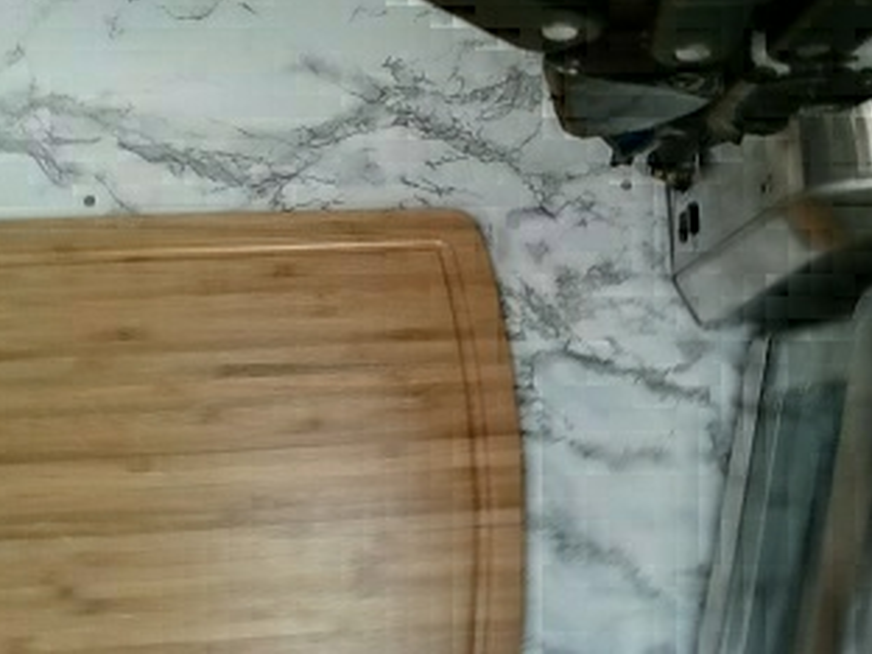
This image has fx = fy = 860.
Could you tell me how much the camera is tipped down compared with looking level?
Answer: Approx. 80°.
